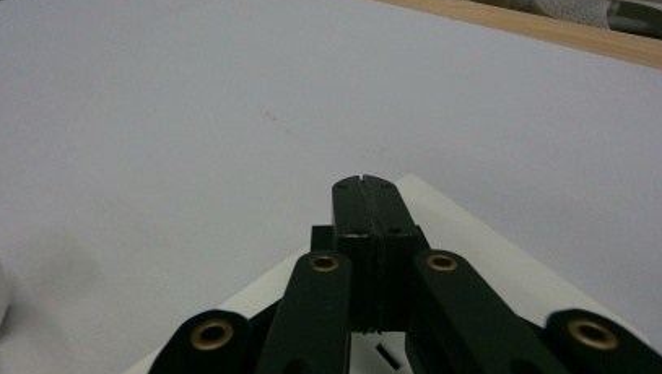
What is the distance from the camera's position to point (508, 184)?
0.524ft

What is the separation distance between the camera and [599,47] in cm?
27.5

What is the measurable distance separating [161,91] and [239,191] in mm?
112

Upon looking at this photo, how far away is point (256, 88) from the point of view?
22.4cm

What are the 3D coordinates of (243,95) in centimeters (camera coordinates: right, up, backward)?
(-5.5, 5.8, -22.0)

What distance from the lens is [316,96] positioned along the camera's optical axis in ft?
0.703

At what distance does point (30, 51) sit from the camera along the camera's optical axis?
0.917 ft

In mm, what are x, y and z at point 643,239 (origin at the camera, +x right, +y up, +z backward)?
(121, -21, -137)

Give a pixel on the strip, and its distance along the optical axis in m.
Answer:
(387, 356), 0.084 m

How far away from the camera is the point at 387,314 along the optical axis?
0.069m

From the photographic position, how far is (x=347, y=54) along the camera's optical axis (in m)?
0.249

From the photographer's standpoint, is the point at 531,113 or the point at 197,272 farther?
the point at 531,113

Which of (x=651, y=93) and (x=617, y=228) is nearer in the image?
(x=617, y=228)

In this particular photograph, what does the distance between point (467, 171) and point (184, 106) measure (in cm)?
16.7

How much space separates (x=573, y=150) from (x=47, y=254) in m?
0.243

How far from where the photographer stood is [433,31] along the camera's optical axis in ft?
0.873

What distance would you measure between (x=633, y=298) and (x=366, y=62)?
18.8cm

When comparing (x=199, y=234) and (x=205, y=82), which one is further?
(x=205, y=82)
